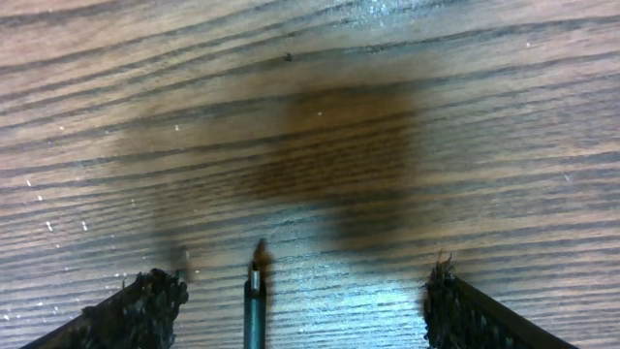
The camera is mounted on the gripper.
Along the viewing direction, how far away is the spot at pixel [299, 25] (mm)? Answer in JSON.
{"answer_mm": 80}
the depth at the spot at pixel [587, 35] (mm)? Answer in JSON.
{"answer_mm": 74}
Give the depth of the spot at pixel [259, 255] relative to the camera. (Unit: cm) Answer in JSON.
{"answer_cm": 10.0}
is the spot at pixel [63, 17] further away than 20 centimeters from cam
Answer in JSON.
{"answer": false}
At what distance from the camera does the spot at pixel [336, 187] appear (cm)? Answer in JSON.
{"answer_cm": 9.1}
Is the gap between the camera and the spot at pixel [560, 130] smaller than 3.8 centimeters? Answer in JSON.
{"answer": false}
